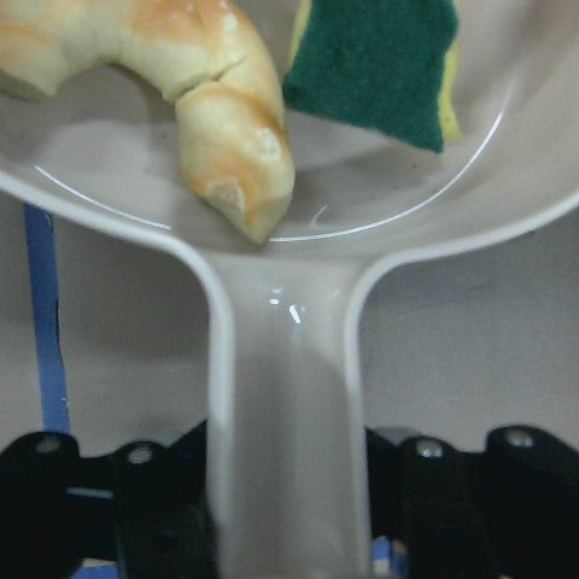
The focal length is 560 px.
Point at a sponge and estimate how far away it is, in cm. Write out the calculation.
Location: (373, 65)
Endpoints: (286, 75), (454, 75)
Span in pixels = 454 − 286 = 168 px
True span ≈ 5.2 cm
Distance = focal length × true span / span in pixels = 560 × 5.2 / 168 = 17.3 cm
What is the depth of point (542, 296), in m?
0.24
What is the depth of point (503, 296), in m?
0.24
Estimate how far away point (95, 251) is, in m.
0.21
